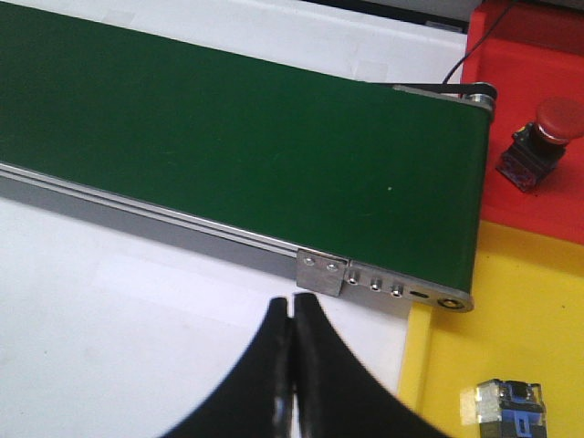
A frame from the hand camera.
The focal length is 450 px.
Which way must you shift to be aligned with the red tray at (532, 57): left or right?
right
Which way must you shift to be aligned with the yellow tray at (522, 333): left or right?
right
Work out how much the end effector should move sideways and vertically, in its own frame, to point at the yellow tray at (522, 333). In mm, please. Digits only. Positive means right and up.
(167, -129)
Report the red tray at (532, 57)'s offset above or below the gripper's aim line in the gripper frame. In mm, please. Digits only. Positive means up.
55
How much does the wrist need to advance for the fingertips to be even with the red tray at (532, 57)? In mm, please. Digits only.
375
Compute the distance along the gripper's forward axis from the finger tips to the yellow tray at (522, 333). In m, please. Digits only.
0.174
